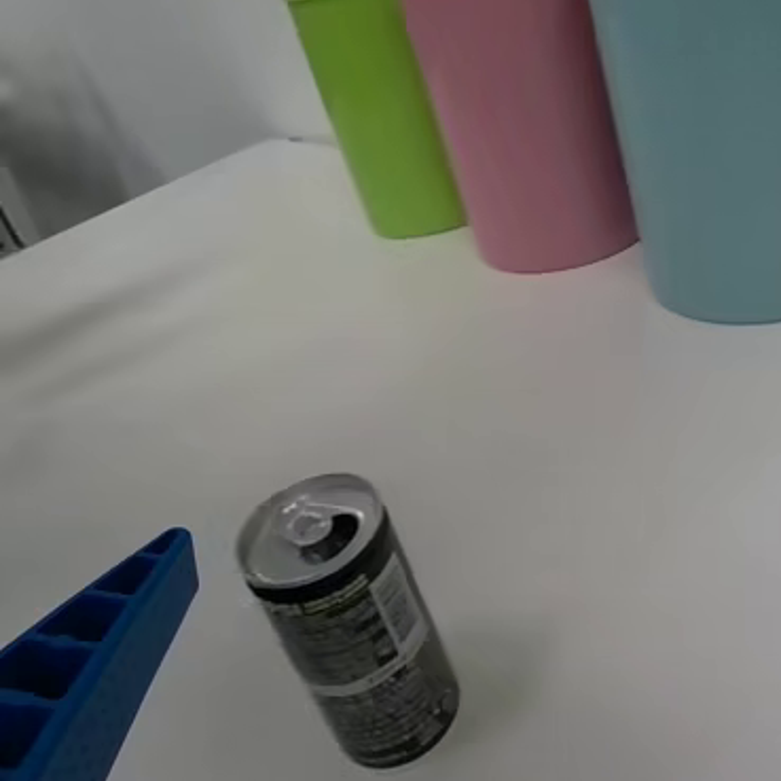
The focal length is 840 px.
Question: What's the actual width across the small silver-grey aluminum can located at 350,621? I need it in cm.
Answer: 4.8 cm

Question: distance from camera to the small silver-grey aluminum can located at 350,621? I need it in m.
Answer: Close to 0.274 m.

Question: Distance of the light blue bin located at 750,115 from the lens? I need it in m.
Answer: Close to 0.443 m.

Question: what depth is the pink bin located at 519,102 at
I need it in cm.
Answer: Approximately 57.3 cm.

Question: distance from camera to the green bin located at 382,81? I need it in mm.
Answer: The green bin located at 382,81 sits about 687 mm away.

